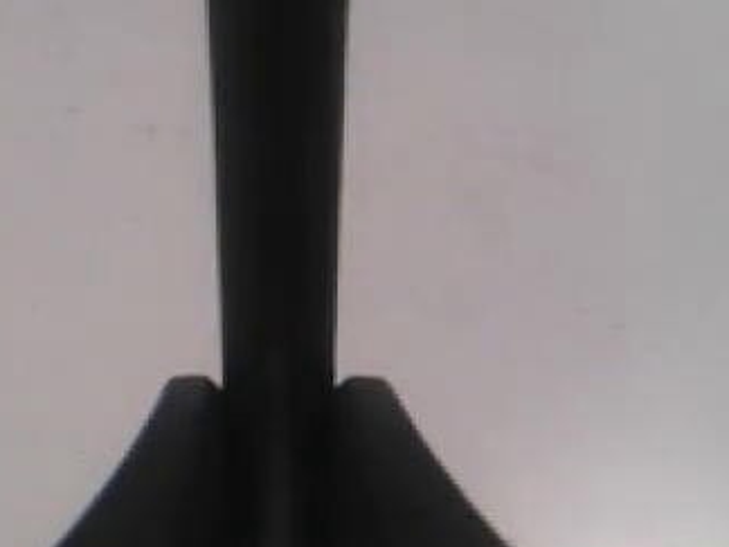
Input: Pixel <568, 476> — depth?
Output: 27.1 cm from the camera.
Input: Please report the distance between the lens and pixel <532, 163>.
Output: Approximately 21.7 cm.
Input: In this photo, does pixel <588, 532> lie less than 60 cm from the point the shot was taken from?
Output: yes
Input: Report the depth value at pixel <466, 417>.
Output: Pixel <466, 417> sits about 27.0 cm away.
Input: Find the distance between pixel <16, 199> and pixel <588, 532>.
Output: I get 16.2 cm.
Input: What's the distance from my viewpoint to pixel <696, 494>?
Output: Estimated at 26.1 cm.
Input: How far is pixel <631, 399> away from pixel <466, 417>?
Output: Roughly 4.0 cm in a straight line.
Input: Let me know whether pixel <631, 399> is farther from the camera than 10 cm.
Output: yes
